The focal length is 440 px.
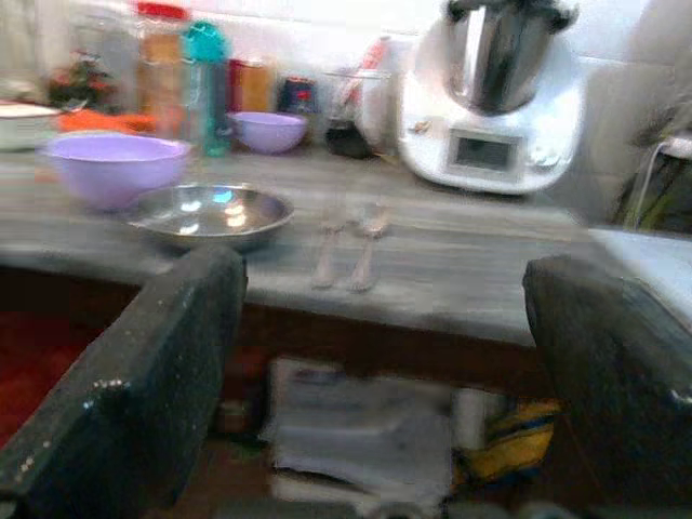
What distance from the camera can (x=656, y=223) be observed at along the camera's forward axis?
80.3cm

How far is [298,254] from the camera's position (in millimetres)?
421

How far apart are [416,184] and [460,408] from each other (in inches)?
17.99

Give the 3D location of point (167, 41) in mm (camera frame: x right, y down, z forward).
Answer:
(-360, -425, 882)

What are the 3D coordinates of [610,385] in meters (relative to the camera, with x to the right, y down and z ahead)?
(0.042, 0.021, 0.070)

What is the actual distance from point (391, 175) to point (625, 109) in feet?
1.81

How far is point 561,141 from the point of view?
2.283 feet

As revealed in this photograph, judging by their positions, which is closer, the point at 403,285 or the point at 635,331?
the point at 635,331

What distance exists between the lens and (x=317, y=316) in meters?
0.36

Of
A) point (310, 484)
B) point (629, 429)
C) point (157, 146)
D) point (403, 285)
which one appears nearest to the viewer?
point (629, 429)

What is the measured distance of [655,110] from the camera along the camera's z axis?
79.4cm

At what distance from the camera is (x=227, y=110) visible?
0.77m

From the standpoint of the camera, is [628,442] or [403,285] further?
[403,285]

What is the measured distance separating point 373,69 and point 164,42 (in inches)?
16.63

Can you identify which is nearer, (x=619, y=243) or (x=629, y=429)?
(x=629, y=429)

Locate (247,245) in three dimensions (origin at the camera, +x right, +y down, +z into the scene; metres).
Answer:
(-0.090, -0.006, 0.399)

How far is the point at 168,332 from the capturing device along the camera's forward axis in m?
0.06

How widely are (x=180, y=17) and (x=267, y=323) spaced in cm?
79.2

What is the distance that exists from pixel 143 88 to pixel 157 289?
1.00 metres

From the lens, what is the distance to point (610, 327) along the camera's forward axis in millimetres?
71

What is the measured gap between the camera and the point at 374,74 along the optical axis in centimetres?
88.3

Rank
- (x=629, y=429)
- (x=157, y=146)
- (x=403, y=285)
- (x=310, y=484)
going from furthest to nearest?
(x=310, y=484) > (x=157, y=146) > (x=403, y=285) > (x=629, y=429)

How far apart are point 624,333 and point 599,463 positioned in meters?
0.02
